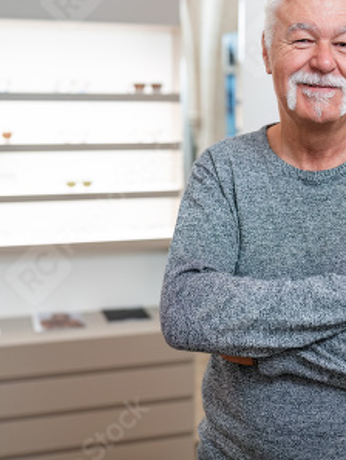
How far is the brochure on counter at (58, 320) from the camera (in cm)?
384.3
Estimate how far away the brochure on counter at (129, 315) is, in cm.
398.6
